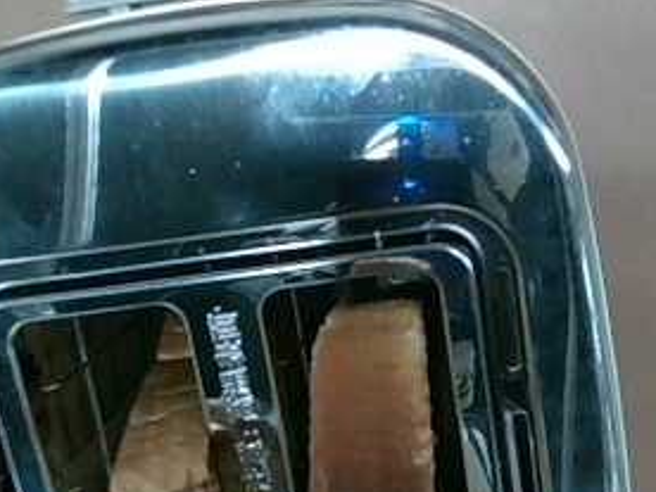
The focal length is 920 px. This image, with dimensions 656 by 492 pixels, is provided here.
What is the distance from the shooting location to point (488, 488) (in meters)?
0.191

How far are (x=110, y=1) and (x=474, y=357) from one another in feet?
0.398

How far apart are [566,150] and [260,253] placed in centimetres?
6.3

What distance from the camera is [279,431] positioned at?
194 millimetres

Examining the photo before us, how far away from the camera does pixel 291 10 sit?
177 mm

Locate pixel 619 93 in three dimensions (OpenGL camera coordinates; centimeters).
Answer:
(11.2, 5.8, -34.5)

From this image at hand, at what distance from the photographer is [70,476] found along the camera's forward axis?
8.29 inches

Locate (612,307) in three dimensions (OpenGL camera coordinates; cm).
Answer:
(11.5, -2.5, -36.3)

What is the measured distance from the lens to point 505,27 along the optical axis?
34.5 cm

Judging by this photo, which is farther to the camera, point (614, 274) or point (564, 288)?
point (614, 274)

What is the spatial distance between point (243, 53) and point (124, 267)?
0.048 metres

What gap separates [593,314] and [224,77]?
0.086m

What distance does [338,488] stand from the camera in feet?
0.460

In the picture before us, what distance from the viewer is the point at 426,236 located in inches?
7.04

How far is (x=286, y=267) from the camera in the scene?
7.23 inches

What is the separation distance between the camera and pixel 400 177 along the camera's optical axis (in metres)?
0.176

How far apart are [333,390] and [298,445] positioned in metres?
0.052

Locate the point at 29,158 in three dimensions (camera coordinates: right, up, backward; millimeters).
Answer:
(-57, 17, -185)

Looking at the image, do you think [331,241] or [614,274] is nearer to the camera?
[331,241]

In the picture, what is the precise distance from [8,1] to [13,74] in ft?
0.658

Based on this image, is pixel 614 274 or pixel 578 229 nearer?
pixel 578 229
